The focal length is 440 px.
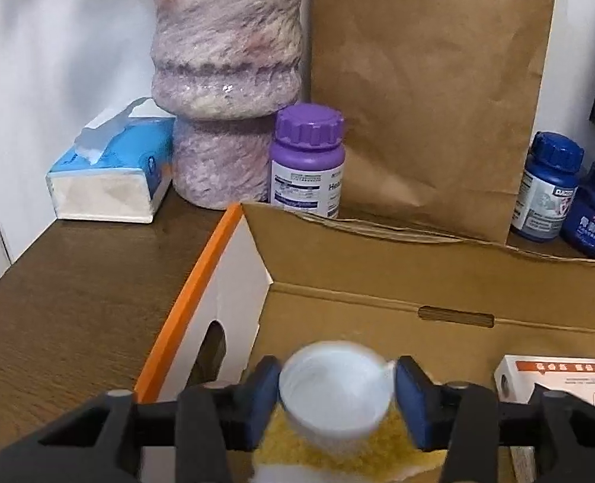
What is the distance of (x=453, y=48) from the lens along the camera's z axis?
12.18 inches

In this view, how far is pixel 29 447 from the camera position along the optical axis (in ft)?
0.210

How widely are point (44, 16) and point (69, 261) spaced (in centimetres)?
34.2

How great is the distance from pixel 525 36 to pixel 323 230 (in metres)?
0.229

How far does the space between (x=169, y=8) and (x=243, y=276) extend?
0.210 meters

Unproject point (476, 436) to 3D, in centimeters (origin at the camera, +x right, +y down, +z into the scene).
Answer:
(3.3, 3.7, 7.3)

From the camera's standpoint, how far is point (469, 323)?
0.970 feet

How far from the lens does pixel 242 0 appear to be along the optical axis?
0.934ft

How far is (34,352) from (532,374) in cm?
32.3

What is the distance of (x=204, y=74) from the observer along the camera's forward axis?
12.44 inches

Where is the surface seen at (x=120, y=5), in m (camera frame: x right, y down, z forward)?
(-0.204, -0.264, 0.419)

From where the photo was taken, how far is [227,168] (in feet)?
1.238

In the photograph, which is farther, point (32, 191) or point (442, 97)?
point (32, 191)

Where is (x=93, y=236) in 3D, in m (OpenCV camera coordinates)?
(-0.181, -0.006, 0.363)

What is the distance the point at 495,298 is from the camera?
28.9 centimetres

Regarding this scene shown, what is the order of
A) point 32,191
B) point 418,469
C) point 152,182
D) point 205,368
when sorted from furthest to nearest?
point 32,191
point 152,182
point 205,368
point 418,469

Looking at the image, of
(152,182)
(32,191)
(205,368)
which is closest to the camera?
(205,368)

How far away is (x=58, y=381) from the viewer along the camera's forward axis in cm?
24.0

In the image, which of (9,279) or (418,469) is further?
(9,279)

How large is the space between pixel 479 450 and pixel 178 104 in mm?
327

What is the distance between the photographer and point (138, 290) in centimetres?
31.3

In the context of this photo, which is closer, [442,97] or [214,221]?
[442,97]

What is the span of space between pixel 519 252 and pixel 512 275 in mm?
20
